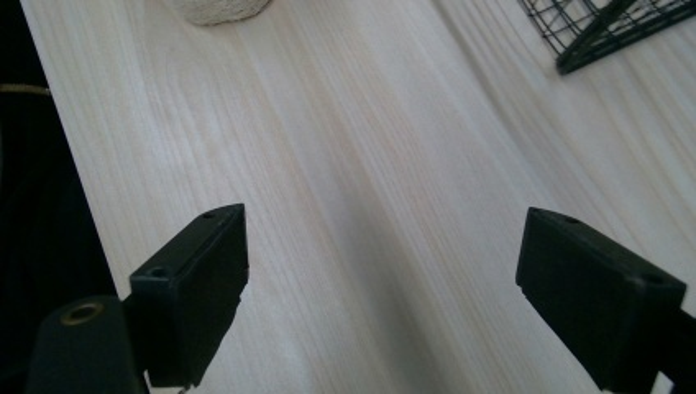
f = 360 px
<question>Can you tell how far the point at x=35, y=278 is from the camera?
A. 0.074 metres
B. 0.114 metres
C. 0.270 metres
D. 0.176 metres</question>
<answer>C</answer>
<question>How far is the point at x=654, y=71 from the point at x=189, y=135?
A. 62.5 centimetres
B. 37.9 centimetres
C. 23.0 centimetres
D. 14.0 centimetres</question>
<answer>C</answer>
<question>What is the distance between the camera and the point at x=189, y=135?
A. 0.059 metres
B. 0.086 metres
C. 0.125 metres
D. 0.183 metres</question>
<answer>D</answer>
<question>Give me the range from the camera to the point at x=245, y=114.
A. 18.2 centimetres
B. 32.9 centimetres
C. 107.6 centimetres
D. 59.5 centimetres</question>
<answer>A</answer>
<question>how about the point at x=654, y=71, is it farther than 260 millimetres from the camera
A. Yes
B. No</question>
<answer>B</answer>
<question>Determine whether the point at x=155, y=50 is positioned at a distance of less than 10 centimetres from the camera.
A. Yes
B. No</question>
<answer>B</answer>
